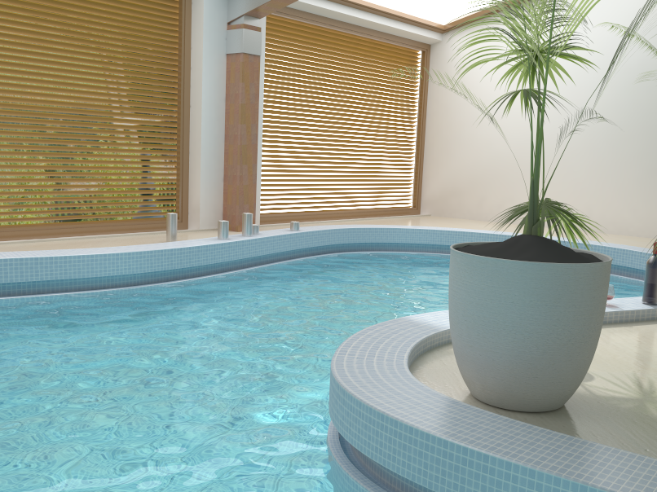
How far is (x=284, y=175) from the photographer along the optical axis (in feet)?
35.2

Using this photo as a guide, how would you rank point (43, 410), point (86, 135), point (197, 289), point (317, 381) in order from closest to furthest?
point (43, 410), point (317, 381), point (197, 289), point (86, 135)

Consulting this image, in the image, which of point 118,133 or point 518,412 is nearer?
point 518,412

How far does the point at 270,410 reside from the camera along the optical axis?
3.59m

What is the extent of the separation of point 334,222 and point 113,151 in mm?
3641

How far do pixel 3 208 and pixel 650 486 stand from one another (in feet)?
23.2

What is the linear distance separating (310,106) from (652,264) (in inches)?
271

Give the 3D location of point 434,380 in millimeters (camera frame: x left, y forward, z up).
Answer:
(-493, 3344, -626)

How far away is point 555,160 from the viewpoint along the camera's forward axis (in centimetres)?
1152

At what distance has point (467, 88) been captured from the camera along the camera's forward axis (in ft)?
40.8

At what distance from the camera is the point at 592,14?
11005 mm

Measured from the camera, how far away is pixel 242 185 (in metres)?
9.06

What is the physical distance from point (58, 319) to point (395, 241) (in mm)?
5397

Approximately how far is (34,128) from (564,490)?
23.1 ft

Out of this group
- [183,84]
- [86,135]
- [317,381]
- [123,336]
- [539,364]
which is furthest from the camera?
[183,84]

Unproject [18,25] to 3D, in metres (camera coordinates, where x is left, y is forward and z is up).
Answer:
(3.21, 7.50, 2.28)

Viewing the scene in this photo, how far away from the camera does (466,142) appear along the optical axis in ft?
41.0

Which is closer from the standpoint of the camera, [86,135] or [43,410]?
[43,410]

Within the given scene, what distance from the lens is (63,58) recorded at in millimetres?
7889

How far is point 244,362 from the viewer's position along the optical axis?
173 inches

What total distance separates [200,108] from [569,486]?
7.43 meters

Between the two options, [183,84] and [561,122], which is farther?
[561,122]

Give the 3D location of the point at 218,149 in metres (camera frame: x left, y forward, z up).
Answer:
(1.39, 9.08, 1.21)
